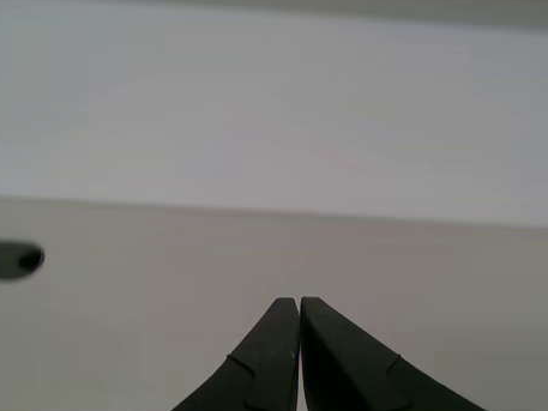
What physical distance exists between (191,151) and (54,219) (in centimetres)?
19.4

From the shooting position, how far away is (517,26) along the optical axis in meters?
0.474

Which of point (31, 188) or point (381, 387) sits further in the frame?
point (31, 188)

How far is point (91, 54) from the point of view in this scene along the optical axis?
471mm

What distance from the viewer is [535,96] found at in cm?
51.8

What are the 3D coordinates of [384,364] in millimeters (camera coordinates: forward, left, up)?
(70, -17, -24)

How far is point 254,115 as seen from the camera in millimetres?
522

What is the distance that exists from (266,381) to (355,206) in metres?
0.551

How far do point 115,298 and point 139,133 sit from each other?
0.606 feet

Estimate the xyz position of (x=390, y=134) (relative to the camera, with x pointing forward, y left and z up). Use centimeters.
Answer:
(54.2, -13.0, 7.9)

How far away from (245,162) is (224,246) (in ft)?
0.338

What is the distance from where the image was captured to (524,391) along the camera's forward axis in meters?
0.452

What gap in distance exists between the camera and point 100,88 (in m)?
0.492

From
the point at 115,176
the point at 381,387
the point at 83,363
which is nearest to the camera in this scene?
the point at 381,387

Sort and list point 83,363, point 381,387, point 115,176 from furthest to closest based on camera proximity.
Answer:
point 115,176 > point 83,363 > point 381,387

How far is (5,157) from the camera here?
53.5 cm

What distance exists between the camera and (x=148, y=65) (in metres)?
0.481

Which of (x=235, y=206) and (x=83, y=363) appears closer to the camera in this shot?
(x=83, y=363)

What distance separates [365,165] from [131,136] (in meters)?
0.273

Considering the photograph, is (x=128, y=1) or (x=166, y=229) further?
(x=166, y=229)

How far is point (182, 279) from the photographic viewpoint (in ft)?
1.693

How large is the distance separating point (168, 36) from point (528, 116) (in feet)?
1.286

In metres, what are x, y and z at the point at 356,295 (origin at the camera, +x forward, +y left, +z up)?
(0.529, -0.093, -0.102)
